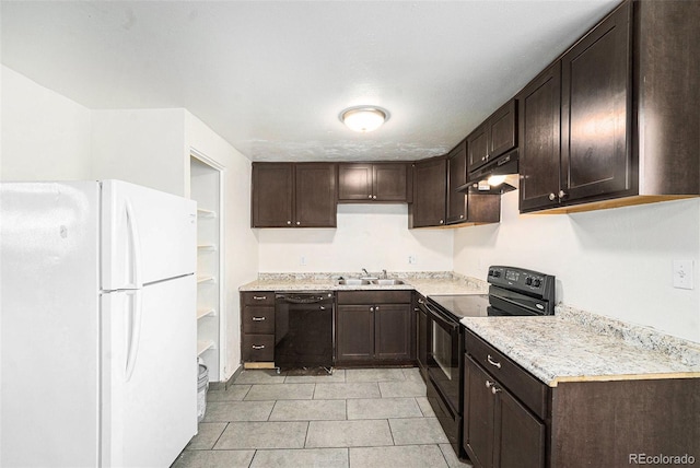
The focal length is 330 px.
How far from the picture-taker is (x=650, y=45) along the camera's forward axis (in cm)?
125

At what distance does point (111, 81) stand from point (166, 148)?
0.55 metres

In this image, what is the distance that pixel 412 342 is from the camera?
3.65m

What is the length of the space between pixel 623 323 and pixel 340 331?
2.56 meters

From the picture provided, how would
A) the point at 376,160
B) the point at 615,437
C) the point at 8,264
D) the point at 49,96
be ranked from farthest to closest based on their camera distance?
the point at 376,160 → the point at 49,96 → the point at 8,264 → the point at 615,437

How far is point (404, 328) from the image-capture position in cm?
367

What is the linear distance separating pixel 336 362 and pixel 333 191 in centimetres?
195

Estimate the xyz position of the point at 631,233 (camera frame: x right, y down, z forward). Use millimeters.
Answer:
(1380, -3, 1638)

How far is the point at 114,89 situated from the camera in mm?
2141

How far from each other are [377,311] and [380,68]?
2532mm

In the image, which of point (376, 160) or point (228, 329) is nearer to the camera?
point (228, 329)

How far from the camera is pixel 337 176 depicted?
404 cm

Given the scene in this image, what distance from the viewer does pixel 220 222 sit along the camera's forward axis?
3.21 metres

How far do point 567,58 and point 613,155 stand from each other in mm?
603

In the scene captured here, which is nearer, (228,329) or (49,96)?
(49,96)

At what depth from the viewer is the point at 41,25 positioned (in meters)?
1.51

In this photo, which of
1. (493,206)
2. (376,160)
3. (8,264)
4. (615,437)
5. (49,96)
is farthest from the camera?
(376,160)

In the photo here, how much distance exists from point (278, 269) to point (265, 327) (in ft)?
2.78

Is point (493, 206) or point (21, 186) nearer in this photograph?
point (21, 186)

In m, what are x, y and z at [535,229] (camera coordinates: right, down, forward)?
(1.39, -0.04, 2.50)

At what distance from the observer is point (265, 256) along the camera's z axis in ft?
14.1

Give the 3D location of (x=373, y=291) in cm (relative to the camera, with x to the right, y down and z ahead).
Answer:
(26, 63, 367)

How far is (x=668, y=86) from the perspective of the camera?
1255 mm
